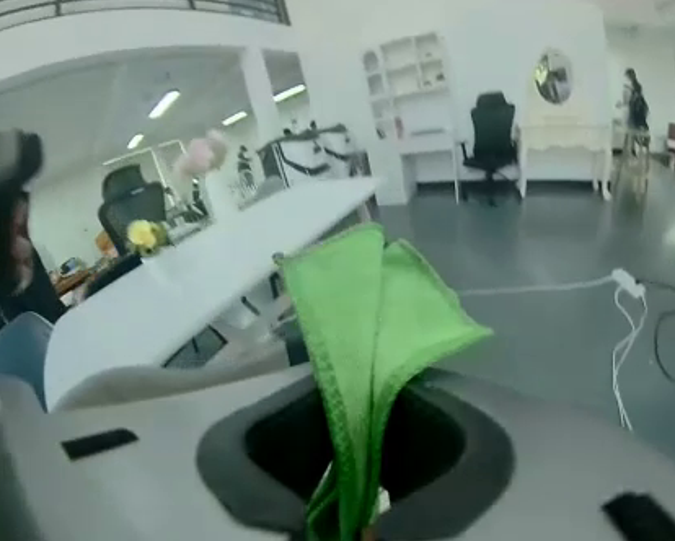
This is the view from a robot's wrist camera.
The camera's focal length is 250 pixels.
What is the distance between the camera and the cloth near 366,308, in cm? 10.2
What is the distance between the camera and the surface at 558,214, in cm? 166.6
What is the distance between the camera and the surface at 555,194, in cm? 199.4
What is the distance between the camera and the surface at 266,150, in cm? 247.8
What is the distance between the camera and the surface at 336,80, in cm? 270.0
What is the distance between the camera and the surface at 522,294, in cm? 112.7
